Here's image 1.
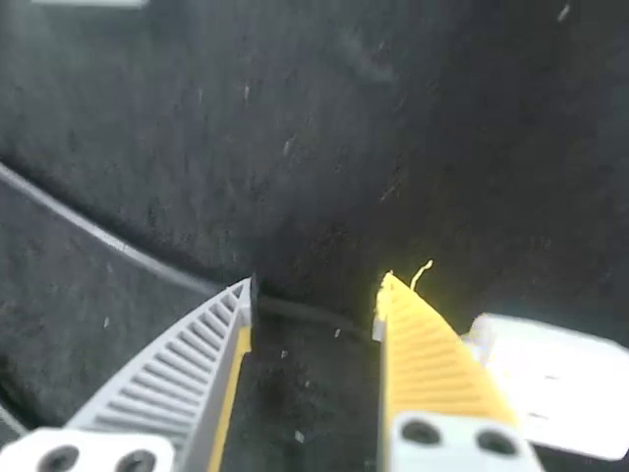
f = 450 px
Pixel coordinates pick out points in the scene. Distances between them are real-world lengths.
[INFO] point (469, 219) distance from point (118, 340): 4.2 inches
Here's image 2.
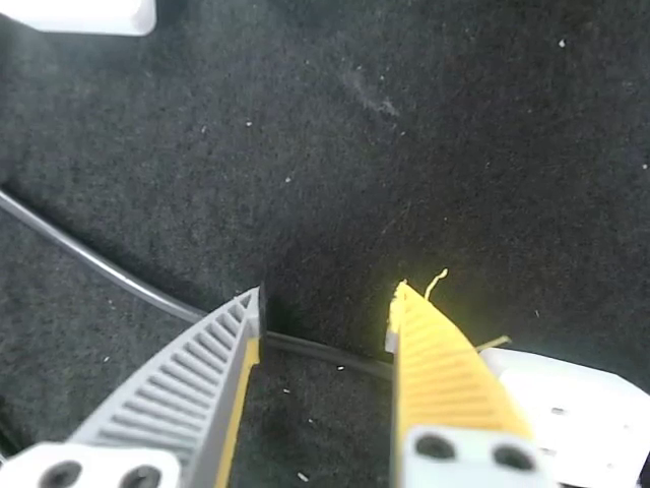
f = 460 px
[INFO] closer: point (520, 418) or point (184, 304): point (520, 418)
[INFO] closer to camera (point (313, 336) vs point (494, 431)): point (494, 431)
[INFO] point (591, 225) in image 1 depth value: 5.4 inches
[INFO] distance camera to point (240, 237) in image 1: 5.0 inches
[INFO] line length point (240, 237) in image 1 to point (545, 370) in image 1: 3.6 inches
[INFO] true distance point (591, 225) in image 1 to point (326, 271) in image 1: 3.2 inches
